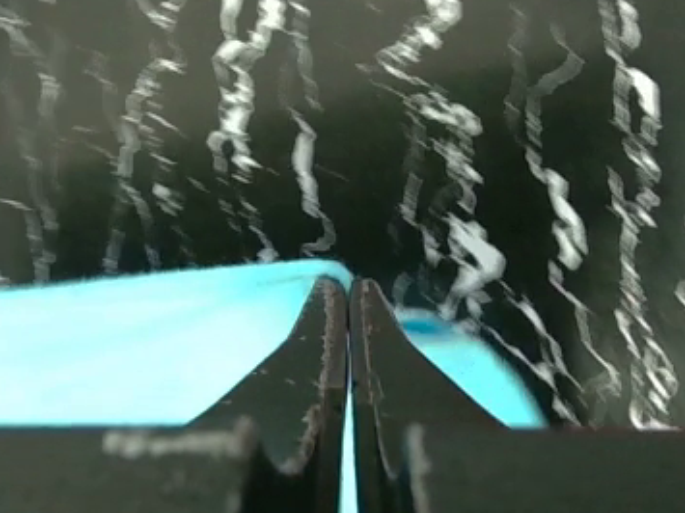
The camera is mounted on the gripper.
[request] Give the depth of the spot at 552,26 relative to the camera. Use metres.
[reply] 0.421 metres
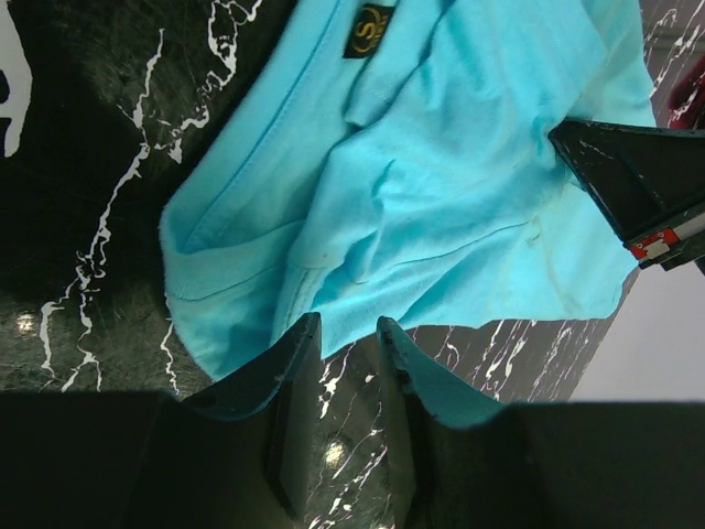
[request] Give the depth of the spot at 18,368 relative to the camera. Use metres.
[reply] 0.119 metres
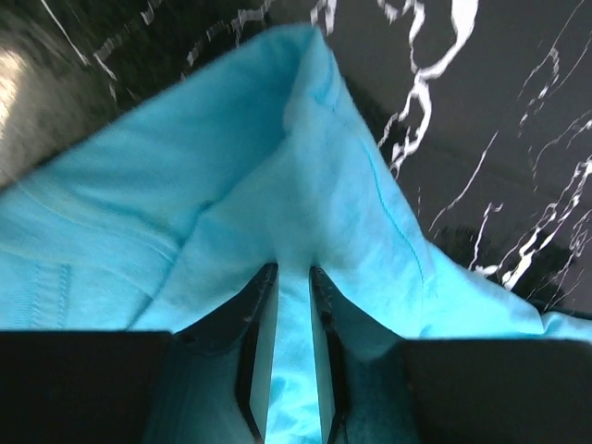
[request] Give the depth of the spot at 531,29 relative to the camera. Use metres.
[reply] 0.142 metres
